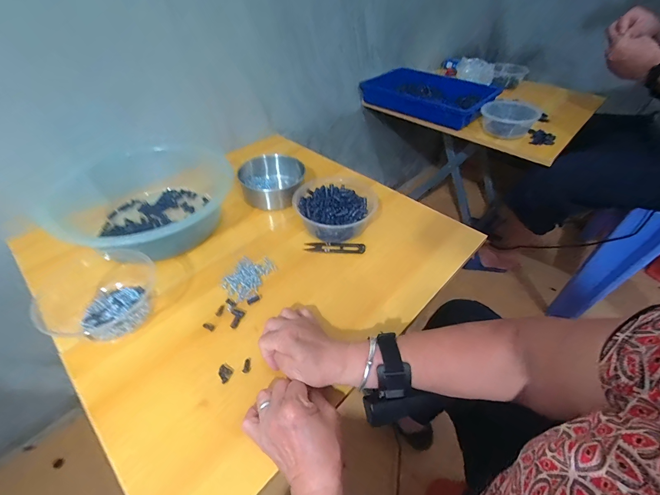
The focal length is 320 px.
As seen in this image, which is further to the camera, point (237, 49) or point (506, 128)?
point (506, 128)

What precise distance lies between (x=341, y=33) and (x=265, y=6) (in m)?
0.212

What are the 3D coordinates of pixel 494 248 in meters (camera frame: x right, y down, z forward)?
(0.534, 0.004, 1.028)

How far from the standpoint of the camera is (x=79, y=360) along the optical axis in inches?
15.26

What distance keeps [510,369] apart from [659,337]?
4.82 inches

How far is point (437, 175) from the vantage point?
1.208 metres

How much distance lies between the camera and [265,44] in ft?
2.268

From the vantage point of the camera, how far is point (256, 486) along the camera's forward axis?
0.993 feet

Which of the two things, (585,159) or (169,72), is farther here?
(585,159)

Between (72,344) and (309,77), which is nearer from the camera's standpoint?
(72,344)

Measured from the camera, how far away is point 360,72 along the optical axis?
0.873 meters

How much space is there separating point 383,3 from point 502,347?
860 millimetres

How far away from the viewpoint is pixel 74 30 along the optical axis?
0.468 metres

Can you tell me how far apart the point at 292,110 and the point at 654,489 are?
0.872m

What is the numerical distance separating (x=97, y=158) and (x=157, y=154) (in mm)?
93

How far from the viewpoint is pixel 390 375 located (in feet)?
1.087

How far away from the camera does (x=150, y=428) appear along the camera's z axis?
333mm

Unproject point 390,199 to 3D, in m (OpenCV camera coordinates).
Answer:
(0.117, -0.092, 0.617)

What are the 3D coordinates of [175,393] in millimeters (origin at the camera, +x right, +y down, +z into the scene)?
(-175, 165, 359)

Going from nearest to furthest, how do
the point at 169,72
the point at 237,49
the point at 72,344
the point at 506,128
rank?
the point at 72,344
the point at 169,72
the point at 237,49
the point at 506,128

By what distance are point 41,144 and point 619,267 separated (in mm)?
1246

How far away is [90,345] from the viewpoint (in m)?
0.403

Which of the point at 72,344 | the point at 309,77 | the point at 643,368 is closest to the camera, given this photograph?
the point at 643,368
